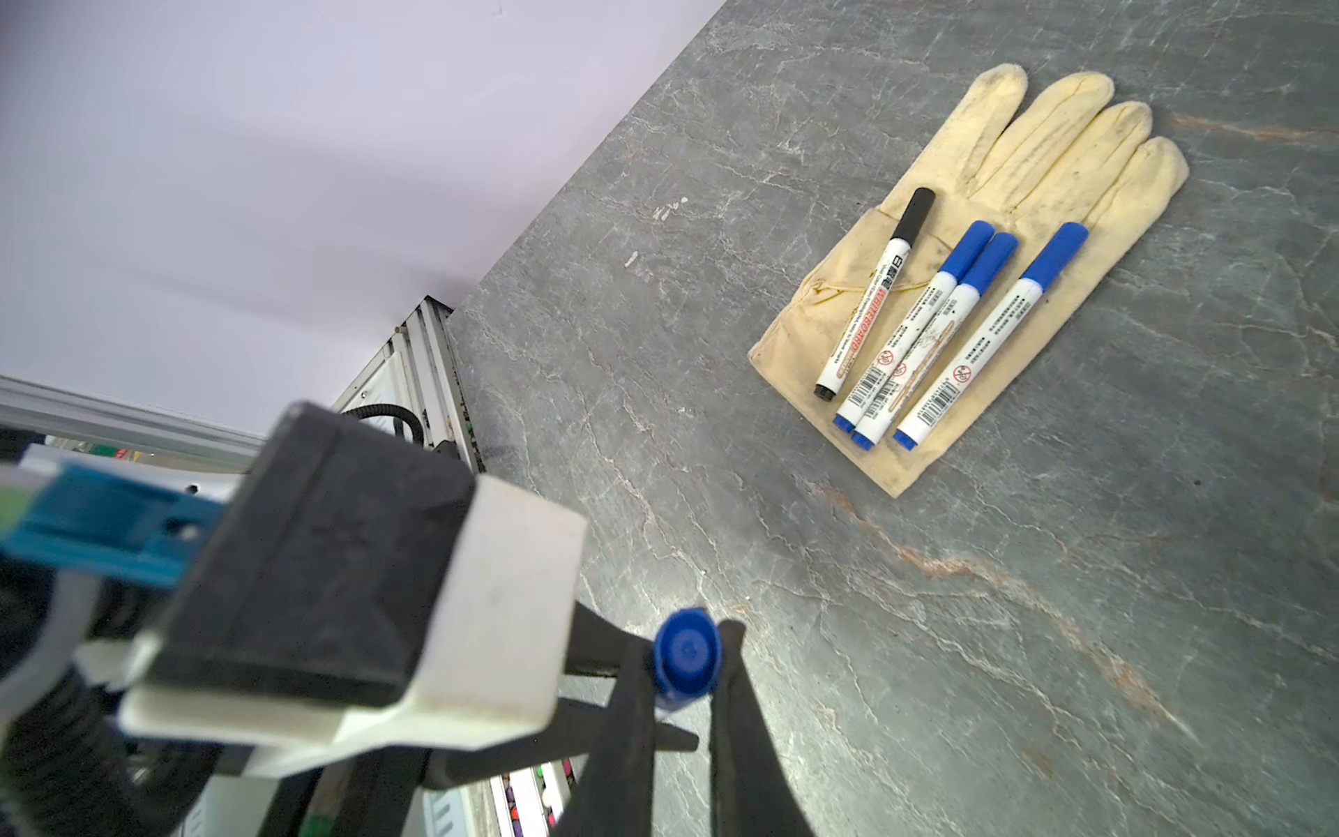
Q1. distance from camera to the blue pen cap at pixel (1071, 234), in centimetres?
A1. 24.2 cm from the camera.

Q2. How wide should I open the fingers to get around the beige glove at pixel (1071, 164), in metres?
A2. My estimate is 0.131 m.

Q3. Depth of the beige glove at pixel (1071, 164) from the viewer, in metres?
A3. It's roughly 0.264 m from the lens.

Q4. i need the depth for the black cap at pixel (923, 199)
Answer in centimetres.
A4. Roughly 29.1 cm from the viewpoint.

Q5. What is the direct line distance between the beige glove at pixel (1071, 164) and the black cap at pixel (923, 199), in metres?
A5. Roughly 0.075 m in a straight line.

